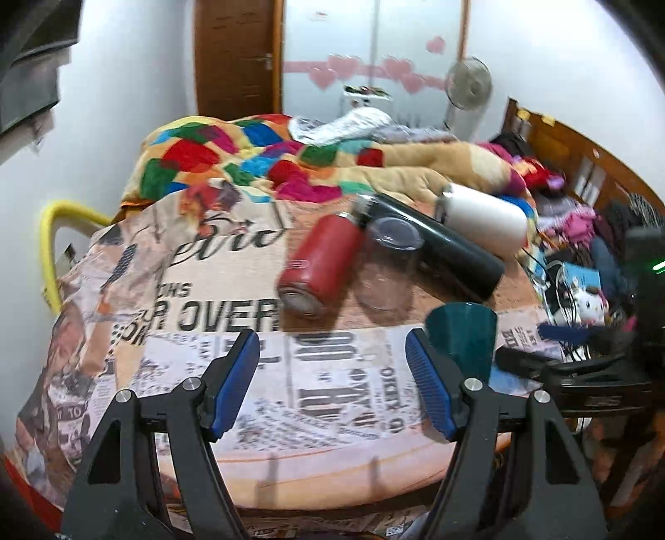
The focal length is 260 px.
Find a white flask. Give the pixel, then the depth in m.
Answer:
[482,216], 0.297 m

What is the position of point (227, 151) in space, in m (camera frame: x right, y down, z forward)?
(-0.330, -0.362, 0.691)

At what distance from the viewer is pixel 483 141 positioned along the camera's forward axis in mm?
1562

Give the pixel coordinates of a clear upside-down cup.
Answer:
(389, 266)

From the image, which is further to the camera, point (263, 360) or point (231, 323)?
point (231, 323)

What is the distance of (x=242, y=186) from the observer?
2.077 ft

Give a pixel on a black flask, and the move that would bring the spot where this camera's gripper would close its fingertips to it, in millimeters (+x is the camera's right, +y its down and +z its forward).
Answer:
(432, 245), offset (113, -60, 144)

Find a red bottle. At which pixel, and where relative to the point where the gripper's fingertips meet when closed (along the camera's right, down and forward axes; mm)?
(320, 262), offset (-12, -40, 110)

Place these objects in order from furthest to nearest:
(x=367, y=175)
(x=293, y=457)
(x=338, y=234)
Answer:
(x=367, y=175)
(x=338, y=234)
(x=293, y=457)

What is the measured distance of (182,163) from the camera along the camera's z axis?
55.9 centimetres

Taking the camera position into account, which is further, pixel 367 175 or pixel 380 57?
pixel 380 57

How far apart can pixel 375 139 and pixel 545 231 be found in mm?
813

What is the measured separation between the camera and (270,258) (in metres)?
0.32

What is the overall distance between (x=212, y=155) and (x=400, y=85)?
1.85 meters

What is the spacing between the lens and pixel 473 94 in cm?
129.4

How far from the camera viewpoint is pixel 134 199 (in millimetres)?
587

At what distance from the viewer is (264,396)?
0.671 feet

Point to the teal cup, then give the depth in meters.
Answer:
(461,337), 0.171 meters

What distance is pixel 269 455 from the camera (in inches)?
6.55

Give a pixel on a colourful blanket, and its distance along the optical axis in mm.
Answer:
[249,158], 767 mm

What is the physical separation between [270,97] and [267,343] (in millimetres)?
2698

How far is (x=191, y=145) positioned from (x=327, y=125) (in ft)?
1.82

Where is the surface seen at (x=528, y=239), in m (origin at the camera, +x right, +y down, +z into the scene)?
(0.574, -0.082, 0.586)
